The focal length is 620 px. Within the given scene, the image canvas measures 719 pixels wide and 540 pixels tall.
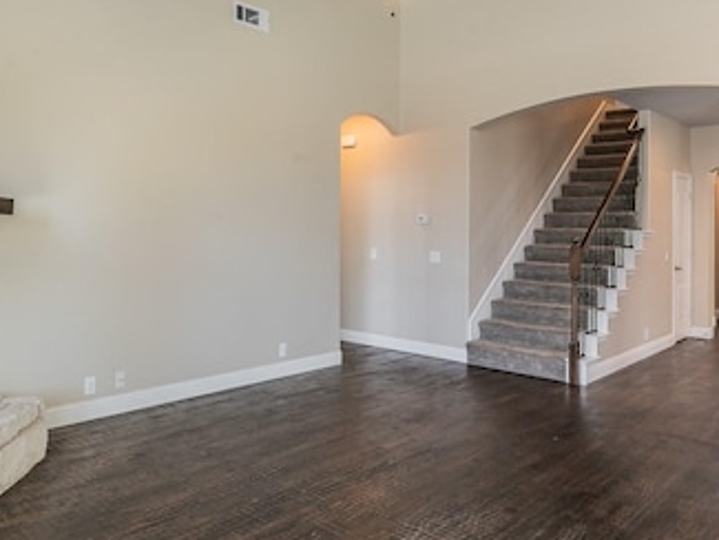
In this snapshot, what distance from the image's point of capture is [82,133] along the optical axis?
4335mm

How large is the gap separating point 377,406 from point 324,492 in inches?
67.5

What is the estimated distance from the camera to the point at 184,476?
3.68 m

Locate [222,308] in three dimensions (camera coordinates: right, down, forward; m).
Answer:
(-1.23, 0.33, 5.45)

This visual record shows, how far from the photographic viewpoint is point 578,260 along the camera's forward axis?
5977mm

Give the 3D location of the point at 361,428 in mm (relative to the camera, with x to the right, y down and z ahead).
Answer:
(-1, 1153, 4658)

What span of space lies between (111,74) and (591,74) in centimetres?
419

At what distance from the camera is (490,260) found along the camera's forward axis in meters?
7.04

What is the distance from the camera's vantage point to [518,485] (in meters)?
3.74

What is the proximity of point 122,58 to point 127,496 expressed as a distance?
3.13 metres

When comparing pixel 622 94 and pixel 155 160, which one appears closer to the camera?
pixel 155 160

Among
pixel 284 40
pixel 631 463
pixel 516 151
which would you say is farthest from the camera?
pixel 516 151

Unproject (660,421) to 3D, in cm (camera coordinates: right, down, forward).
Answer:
(230, 115, 501)

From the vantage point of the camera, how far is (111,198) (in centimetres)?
455

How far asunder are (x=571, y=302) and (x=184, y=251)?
12.2ft

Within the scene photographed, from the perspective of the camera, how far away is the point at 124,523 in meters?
3.11

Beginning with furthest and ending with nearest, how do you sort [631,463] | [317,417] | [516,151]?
[516,151] > [317,417] > [631,463]

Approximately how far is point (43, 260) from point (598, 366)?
5.13 metres

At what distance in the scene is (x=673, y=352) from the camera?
771 centimetres

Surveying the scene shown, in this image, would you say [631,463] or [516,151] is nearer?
[631,463]

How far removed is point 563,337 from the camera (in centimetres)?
642

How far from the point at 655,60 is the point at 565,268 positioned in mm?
2521

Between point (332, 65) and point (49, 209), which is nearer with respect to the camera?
point (49, 209)
